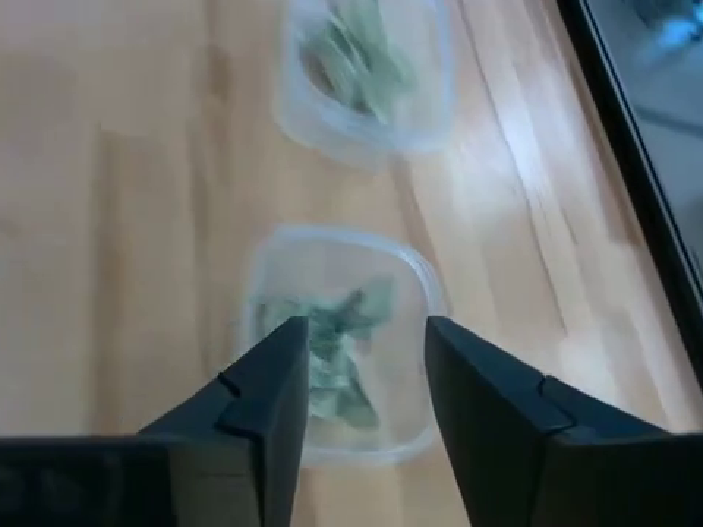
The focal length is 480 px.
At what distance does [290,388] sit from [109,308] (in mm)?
142

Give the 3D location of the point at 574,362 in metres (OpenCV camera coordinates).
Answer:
(0.140, 0.062, 0.305)

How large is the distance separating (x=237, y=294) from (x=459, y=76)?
9.59 inches

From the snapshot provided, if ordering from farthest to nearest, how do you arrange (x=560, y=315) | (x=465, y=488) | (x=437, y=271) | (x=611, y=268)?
(x=611, y=268) → (x=560, y=315) → (x=437, y=271) → (x=465, y=488)

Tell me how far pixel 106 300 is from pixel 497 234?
0.232 m

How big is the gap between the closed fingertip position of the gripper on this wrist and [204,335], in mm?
118

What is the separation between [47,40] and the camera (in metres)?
0.216

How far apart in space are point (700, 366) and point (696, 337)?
0.021 metres

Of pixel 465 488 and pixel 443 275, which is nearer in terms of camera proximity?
pixel 465 488

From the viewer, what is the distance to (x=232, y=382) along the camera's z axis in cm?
7.2

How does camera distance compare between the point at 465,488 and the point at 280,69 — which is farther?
the point at 280,69

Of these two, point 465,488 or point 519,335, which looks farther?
point 519,335

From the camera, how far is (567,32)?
457mm

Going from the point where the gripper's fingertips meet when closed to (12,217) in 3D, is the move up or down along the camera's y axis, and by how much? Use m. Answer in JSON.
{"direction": "up", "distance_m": 0.036}

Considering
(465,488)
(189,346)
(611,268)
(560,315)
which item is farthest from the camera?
(611,268)

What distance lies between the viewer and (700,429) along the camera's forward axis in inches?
13.33

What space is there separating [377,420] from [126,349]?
11.6cm

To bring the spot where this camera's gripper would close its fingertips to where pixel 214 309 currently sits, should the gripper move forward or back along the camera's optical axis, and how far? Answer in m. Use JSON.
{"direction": "forward", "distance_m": 0.100}

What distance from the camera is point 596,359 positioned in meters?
0.315

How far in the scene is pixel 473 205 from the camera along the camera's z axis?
31.3 cm

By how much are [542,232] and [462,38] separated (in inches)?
6.49

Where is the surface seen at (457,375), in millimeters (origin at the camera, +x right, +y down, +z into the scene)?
(19, 20, 87)

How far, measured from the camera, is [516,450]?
0.222 feet

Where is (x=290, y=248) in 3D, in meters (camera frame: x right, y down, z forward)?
(-0.030, -0.008, 0.237)

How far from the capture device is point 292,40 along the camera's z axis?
28.7 cm

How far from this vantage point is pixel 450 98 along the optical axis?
340 mm

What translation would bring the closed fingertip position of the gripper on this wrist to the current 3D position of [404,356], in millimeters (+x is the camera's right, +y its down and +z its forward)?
(21, 30, 138)
